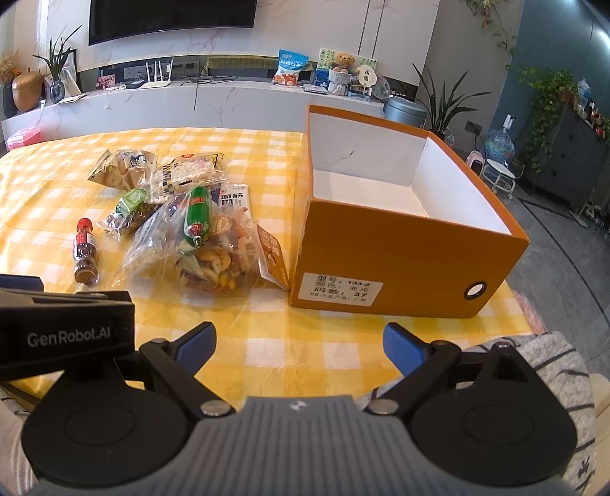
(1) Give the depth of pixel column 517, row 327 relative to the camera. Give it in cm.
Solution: 27.6 centimetres.
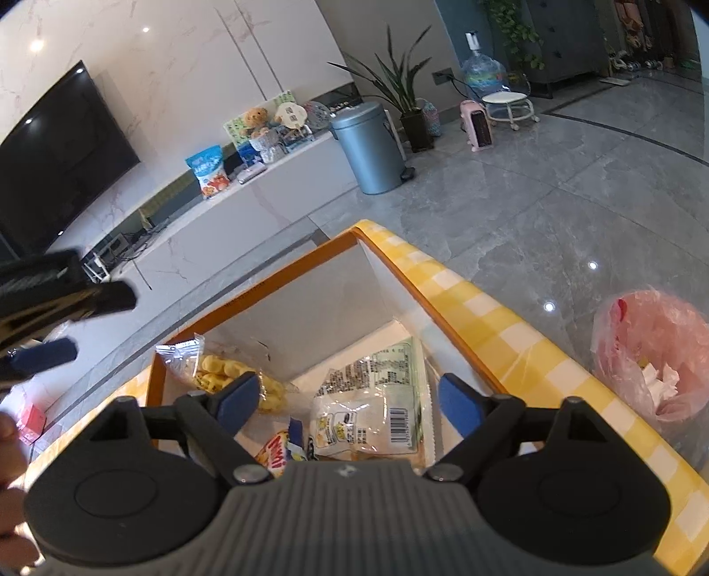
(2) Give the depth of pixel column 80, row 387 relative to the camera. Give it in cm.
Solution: 140.5 centimetres.
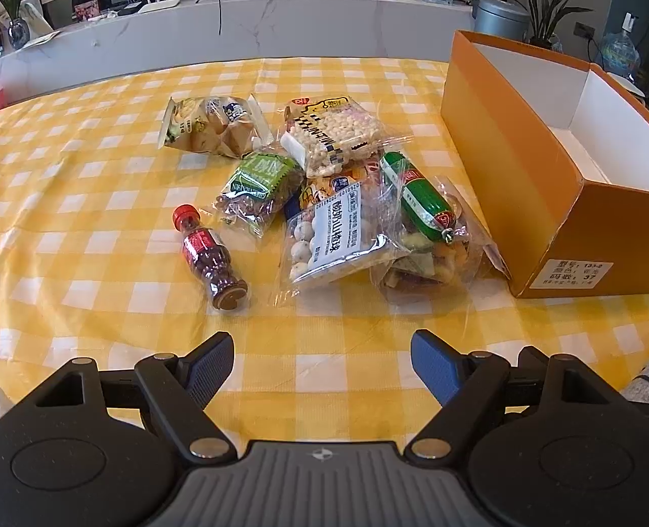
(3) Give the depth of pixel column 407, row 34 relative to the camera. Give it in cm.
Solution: 146.9 centimetres.
